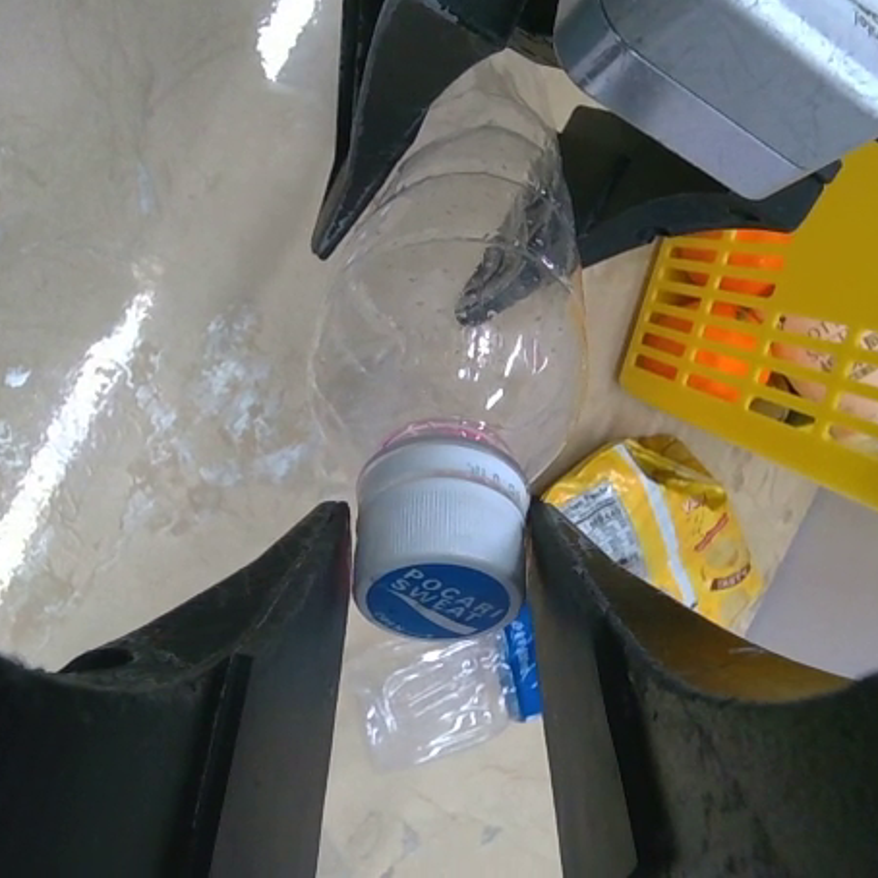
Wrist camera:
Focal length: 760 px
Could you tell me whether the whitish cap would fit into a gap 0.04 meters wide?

yes

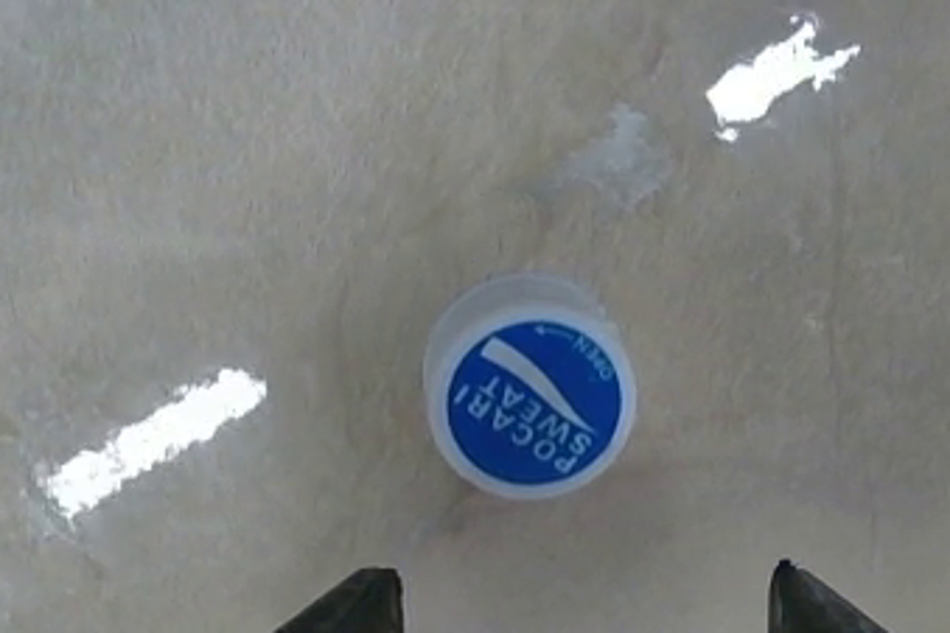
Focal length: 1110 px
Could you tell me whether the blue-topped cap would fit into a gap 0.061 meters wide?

yes

